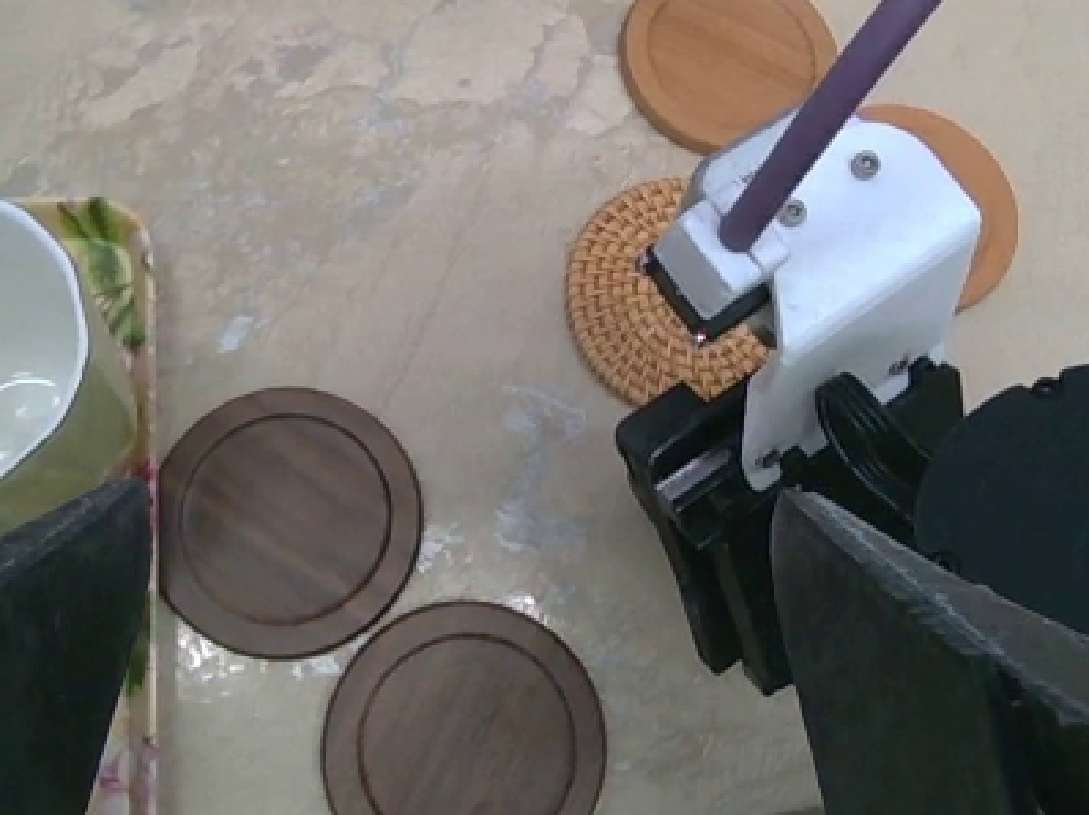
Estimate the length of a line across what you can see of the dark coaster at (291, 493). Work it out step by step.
Physical size ≈ 8.8 cm
Edge pixels: (290, 389), (290, 657)
Size in the image = 657 - 389 = 268 px
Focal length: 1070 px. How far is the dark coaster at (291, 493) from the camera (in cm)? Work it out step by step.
Distance = focal length × physical size / size in the image = 1070 × 8.8 / 268 = 35.1 cm
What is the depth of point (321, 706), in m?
0.341
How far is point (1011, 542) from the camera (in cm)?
15.3
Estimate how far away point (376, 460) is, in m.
0.362
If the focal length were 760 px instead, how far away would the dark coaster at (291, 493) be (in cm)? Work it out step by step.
Distance = focal length × physical size / size in the image = 760 × 8.8 / 268 = 25.0 cm
